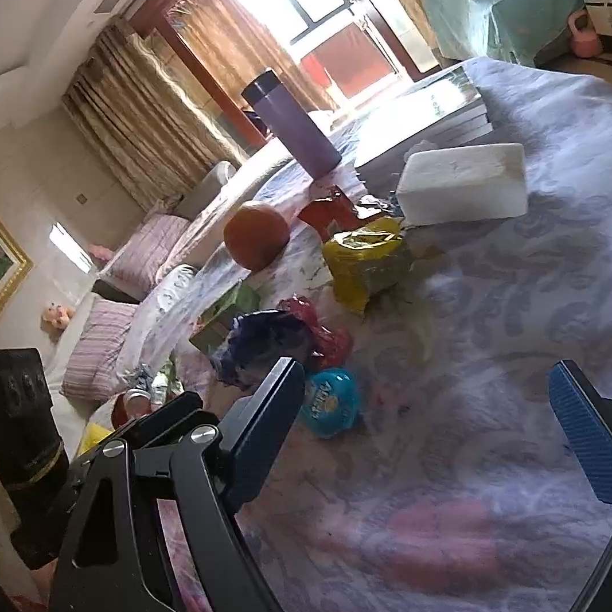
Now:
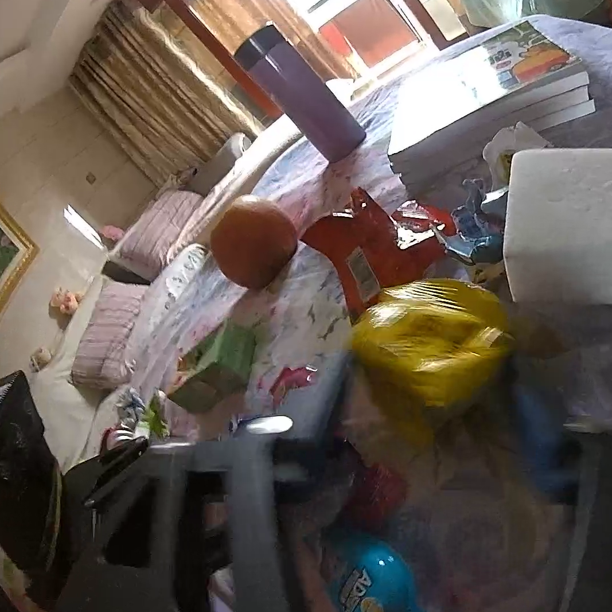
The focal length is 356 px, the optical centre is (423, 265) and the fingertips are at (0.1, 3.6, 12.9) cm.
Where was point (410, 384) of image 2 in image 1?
[351, 263]
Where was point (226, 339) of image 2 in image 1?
[241, 290]
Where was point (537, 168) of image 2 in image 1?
[424, 162]
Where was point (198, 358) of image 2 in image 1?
[216, 310]
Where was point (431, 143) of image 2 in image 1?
[383, 158]
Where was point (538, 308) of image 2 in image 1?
[428, 235]
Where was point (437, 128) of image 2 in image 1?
[388, 148]
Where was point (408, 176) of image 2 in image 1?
[369, 183]
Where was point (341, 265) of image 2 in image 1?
[323, 232]
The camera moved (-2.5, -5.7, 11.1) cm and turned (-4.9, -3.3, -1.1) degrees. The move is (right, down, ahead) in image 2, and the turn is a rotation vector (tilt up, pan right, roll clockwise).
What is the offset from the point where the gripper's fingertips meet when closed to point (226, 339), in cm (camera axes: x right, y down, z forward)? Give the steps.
Match in image 1: (241, 290)
Lens distortion: noticeable, but triangulation still works here
Corrected for the turn = (241, 290) rotated by (4.9, 3.3, 1.1) degrees = (266, 256)
Parallax in y = 256 - 339 = -83 px
Pixels from centre = 256 - 265 = -9 px
Depth = (focal length * move down - pixels from centre * move ahead) / parallax = (356 * (-5.7) - (-9) * 11.1) / (-83) = (-2029.2 - (-99.9)) / (-83) = -1929.3 / (-83) = 23.2 cm
Right of the camera ~ -14.6 cm
Down from the camera ~ 5.5 cm
Offset = (right, down, depth) - fingertips = (-14.6, 5.5, 23.2) - (0.1, 3.6, 12.9) = (-14.7, 1.9, 10.3) cm
Between the fingers? no
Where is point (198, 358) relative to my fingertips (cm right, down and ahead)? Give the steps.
Match in image 1: (216, 310)
Lens distortion: too large to triangulate
Depth by eye ~ 23.1 cm
Right of the camera ~ -17.6 cm
Down from the camera ~ 7.3 cm
Offset = (right, down, depth) - fingertips = (-17.6, 7.3, 23.1) - (0.1, 3.6, 12.9) = (-17.7, 3.7, 10.2) cm
Between the fingers? no
